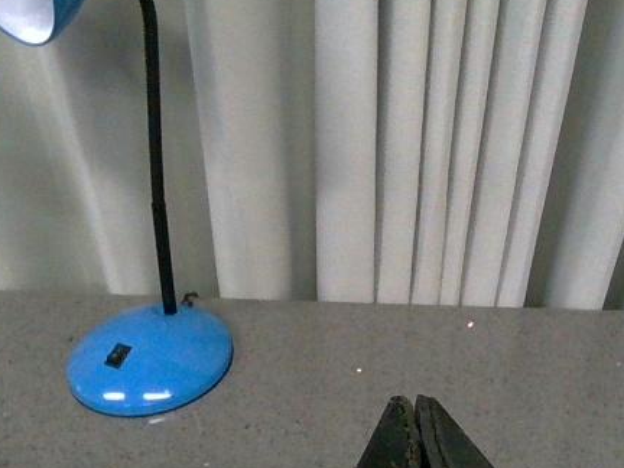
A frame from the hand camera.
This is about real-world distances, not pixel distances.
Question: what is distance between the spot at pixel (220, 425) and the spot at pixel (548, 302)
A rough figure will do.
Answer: 36 centimeters

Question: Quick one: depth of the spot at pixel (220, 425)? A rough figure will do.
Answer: 44 centimeters

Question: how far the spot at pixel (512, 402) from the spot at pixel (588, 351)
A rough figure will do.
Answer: 11 centimeters

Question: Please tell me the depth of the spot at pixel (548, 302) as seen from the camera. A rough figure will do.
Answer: 59 centimeters

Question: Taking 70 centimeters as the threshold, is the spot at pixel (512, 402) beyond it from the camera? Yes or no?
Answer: no

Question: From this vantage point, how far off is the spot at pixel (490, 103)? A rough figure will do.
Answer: 47 centimeters

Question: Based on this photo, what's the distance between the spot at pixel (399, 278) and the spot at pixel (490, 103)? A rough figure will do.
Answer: 19 centimeters

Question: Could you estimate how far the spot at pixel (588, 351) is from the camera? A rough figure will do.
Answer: 51 centimeters

